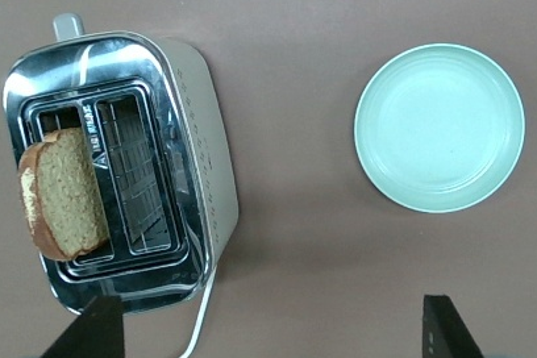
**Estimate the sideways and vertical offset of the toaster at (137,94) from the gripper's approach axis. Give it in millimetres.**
left: 134 / up: 55

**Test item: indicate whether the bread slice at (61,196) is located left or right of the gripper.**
left

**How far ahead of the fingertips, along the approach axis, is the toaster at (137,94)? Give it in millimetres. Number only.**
273

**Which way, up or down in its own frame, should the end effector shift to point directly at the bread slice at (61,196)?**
down

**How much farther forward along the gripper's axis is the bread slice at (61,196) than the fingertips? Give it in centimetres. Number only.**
25.1

